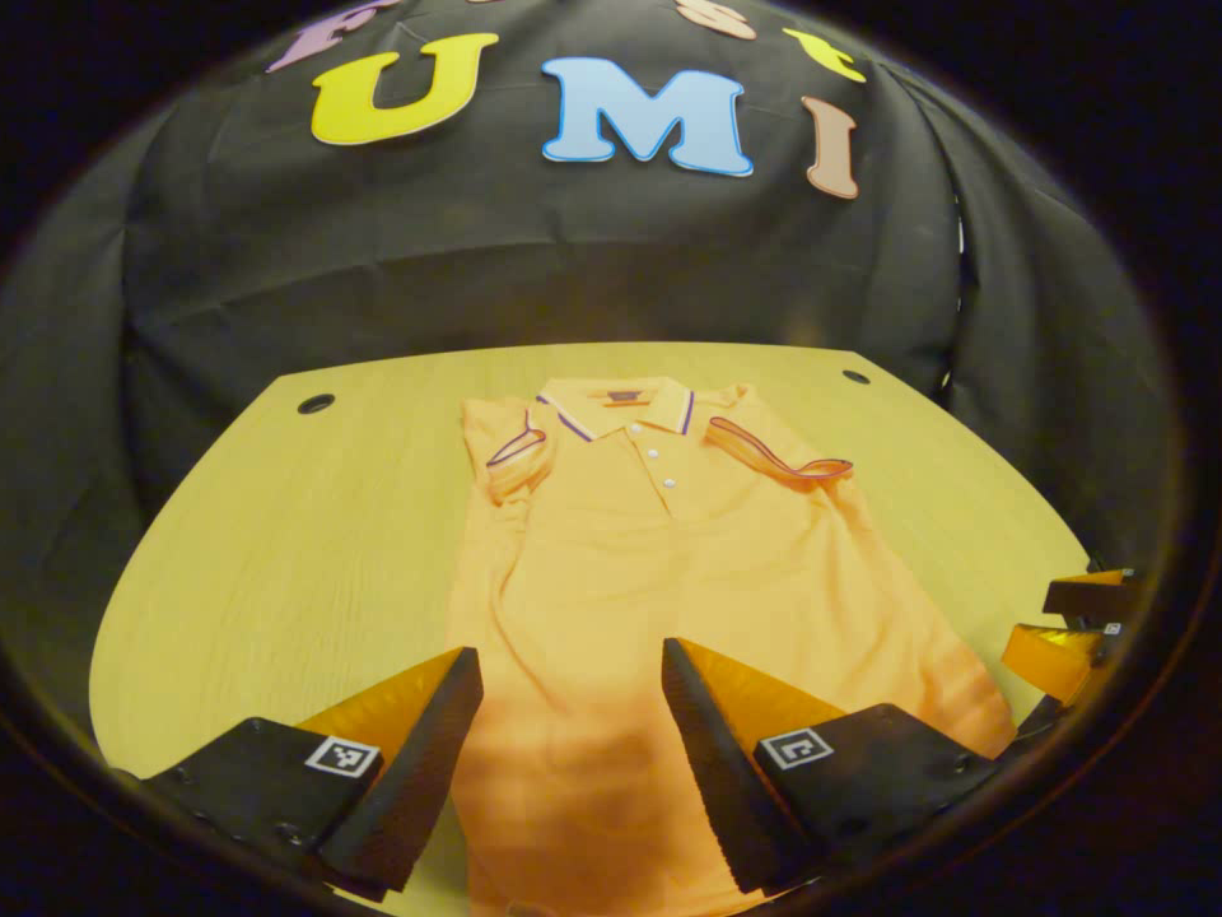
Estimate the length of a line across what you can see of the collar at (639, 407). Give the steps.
Real span ≈ 15.4 cm
Edges: (557, 409), (693, 407)
Span in the image = √((693 − 557)² + (409 − 407)²) = 136 px
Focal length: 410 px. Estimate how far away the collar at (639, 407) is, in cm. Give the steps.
Distance from the camera = focal length × real span ÷ span in the image = 410 × 15.4 ÷ 136 = 46.4 cm
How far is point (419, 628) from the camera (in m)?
0.224
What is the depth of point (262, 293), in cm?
53.2
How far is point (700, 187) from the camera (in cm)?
51.3
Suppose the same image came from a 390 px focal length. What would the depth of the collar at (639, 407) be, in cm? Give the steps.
Distance from the camera = focal length × real span ÷ span in the image = 390 × 15.4 ÷ 136 = 44.2 cm
